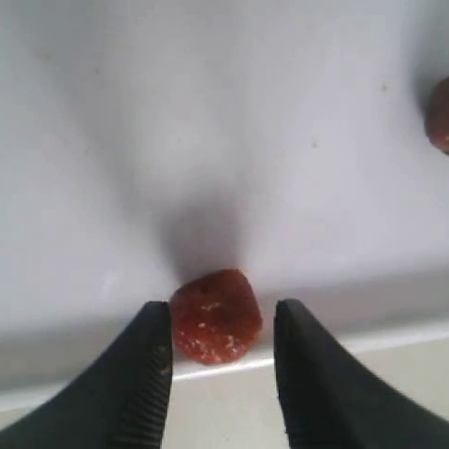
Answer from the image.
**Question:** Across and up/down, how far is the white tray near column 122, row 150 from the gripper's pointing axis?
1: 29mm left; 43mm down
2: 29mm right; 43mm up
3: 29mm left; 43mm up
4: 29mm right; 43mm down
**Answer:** 3

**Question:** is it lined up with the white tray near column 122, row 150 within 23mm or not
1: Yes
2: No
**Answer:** 2

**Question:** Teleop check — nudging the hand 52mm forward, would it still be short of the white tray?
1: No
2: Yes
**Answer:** 1

